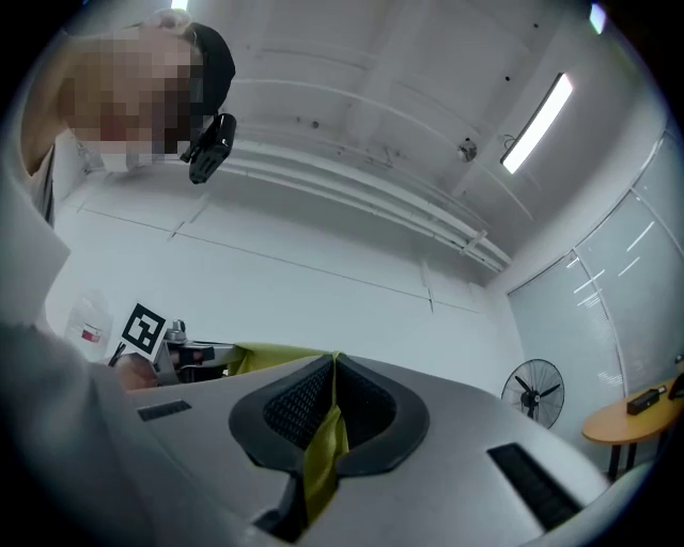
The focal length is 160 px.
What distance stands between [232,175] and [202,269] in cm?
142.3

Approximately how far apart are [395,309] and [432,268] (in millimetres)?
847

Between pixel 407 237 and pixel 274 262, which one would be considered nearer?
pixel 274 262

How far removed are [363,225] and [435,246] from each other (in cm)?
112.1

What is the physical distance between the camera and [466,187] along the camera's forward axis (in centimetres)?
161.7

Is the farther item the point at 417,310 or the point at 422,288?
the point at 422,288

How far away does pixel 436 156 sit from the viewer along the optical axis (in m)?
1.63

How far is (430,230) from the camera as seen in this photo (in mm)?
1449

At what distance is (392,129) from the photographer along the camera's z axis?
1.51 m

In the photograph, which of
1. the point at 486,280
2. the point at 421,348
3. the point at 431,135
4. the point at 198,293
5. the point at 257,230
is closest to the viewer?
the point at 198,293

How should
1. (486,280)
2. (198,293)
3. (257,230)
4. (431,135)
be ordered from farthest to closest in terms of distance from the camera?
1. (486,280)
2. (431,135)
3. (257,230)
4. (198,293)

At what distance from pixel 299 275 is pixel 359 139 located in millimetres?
1798

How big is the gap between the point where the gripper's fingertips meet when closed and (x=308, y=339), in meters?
0.92

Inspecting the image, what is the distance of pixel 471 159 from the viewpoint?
922 millimetres

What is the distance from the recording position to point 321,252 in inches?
52.72

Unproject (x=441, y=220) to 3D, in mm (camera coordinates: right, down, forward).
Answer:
(989, -527, 1389)

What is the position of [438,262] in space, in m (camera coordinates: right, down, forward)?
(1.233, -0.152, 1.853)

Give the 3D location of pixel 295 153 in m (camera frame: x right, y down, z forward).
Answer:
(-0.344, -0.916, 1.029)

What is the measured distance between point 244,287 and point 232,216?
769 mm

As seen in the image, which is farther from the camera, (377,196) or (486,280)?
(486,280)

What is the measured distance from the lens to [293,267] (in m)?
1.17

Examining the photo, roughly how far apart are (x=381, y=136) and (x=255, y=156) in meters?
1.50

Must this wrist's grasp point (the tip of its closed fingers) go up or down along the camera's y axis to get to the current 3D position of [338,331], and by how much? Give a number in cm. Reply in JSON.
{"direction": "down", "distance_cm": 32.4}

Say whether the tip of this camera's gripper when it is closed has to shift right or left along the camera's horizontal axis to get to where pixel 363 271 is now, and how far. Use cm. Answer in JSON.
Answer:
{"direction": "right", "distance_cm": 20.3}

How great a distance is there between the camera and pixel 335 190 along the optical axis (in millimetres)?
1262

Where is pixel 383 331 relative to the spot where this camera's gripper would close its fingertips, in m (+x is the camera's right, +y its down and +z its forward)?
(0.314, 0.366, 1.011)

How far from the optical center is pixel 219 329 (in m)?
0.79
